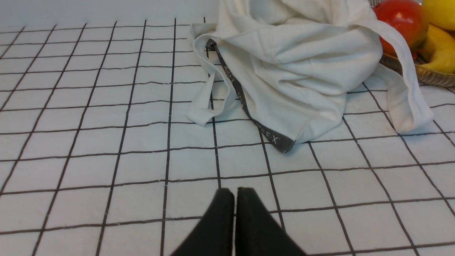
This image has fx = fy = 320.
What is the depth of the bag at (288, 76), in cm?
33.2
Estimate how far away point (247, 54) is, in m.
0.373
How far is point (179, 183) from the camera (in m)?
0.283
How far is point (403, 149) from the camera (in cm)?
31.3
